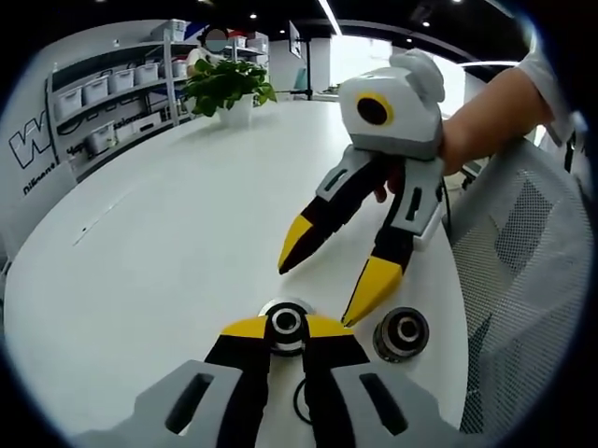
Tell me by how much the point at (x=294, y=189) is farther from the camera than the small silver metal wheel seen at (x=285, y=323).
16.5 centimetres.
